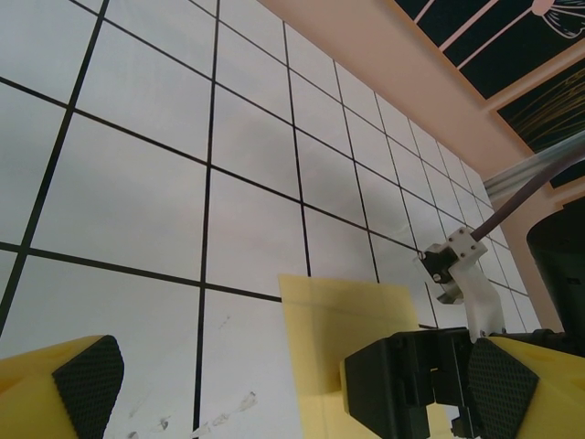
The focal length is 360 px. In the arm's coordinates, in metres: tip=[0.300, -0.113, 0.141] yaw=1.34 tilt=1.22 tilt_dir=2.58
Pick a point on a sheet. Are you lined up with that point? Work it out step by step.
Sheet: pixel (334, 315)
Going straight down, the gripper lands at: (115, 412)
Error right in the picture: about 0.158 m
Error up in the picture: about 0.089 m
Picture right, in the arm's axes = (cos(yaw), sin(yaw)) = (cos(1.34), sin(1.34)) = (0.229, 0.973)
Picture up, in the arm's axes = (-sin(yaw), cos(yaw)) = (-0.973, 0.229)
Move = error right * picture right + error up * picture up = 0.158 * (0.229, 0.973) + 0.089 * (-0.973, 0.229) = (-0.050, 0.174) m
New position = tip + move = (0.300, -0.113) + (-0.050, 0.174) = (0.250, 0.061) m
Length of the move = sqrt((-0.050)^2 + 0.174^2) = 0.181 m
Lined up (within 0.02 m)? 0.181 >= 0.02, so no
